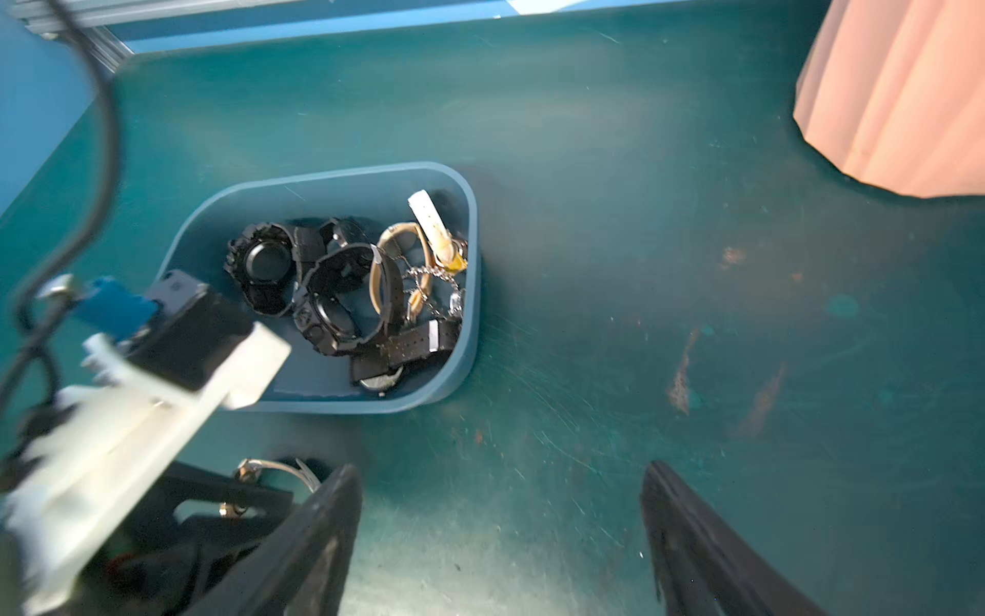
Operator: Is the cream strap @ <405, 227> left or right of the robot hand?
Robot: left
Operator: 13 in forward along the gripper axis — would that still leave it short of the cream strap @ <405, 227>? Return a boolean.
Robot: false
